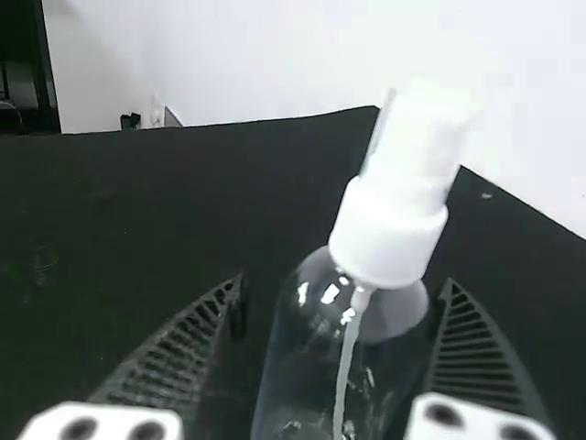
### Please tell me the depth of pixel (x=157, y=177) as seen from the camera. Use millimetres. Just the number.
272

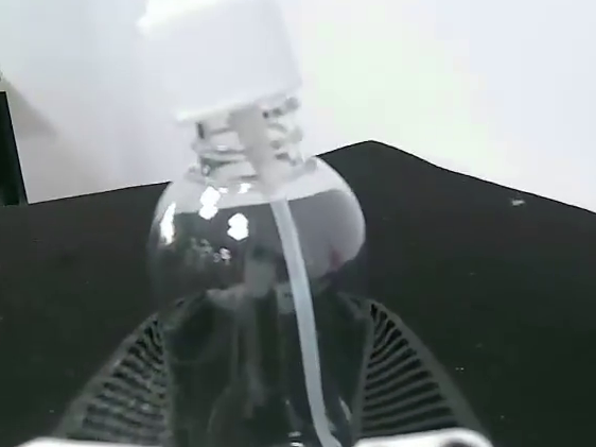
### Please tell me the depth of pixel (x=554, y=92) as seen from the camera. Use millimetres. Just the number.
364

